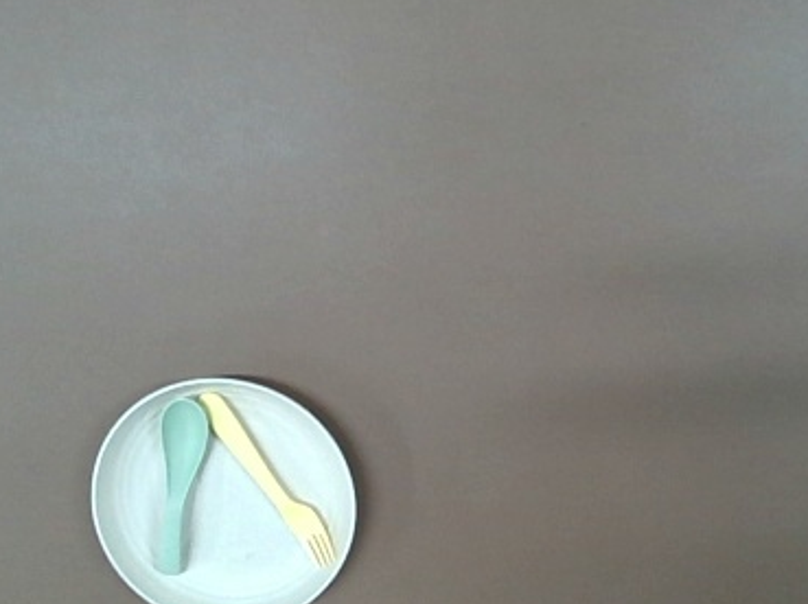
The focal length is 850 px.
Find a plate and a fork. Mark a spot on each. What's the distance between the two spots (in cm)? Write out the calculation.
Plate: at (246, 578), depth ≈ 66.8 cm
Fork: at (305, 524), depth ≈ 65.2 cm
Gap in the image plane ≈ 6.8 cm
Depth gap = 66.8 - 65.2 = 1.6 cm
Total distance = sqrt(gap in the image plane^2 + depth gap^2) = sqrt(6.8^2 + 1.6^2) = 7.0 cm
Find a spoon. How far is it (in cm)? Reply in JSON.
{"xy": [182, 421], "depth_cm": 62.6}
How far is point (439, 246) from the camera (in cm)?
61.9
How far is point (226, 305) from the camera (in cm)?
62.9
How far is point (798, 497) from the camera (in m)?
0.66
